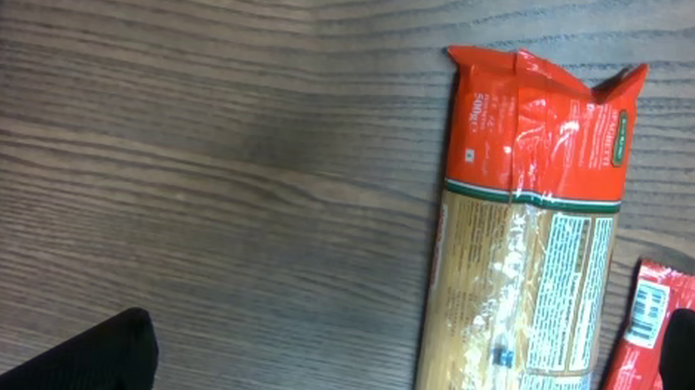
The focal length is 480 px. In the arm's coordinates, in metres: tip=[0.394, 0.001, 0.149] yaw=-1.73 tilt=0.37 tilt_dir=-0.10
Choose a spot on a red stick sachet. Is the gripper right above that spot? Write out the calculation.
Red stick sachet: at (669, 291)
Where the gripper would land: (408, 204)
Error right in the image: about 0.132 m
Error up in the image: about -0.042 m
Image right, in the arm's axes = (cos(yaw), sin(yaw)) = (cos(-1.73), sin(-1.73)) = (-0.159, -0.987)
Image up, in the arm's axes = (-sin(yaw), cos(yaw)) = (0.987, -0.159)
Move = error right * image right + error up * image up = 0.132 * (-0.159, -0.987) + (-0.042) * (0.987, -0.159) = (-0.062, -0.124) m
Goal = tip + move = (0.394, 0.001) + (-0.062, -0.124) = (0.332, -0.123) m
Length of the move = sqrt((-0.062)^2 + (-0.124)^2) = 0.139 m
Lined up (within 0.02 m)? 0.139 >= 0.02, so no
